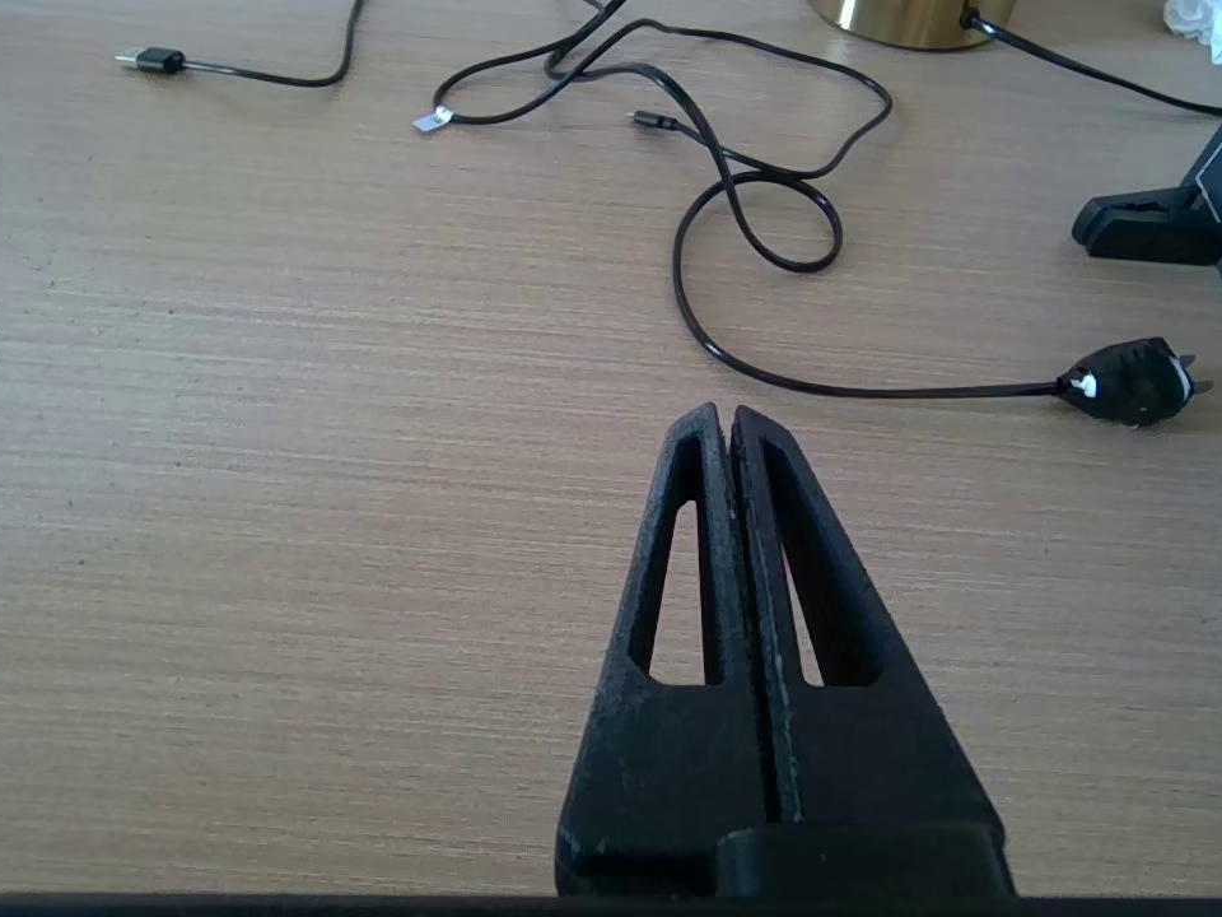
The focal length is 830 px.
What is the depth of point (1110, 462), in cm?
29.0
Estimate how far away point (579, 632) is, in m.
0.244
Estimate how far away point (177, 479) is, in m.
0.268
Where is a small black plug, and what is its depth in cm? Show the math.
Pixel: (1132, 386)
Endpoints: (1076, 407), (1191, 361)
Apparent size = √((1191 − 1076)² + (407 − 361)²) = 124 px
True size ≈ 4.4 cm
Distance from the camera = focal length × true size / apparent size = 830 × 4.4 / 124 = 29.5 cm
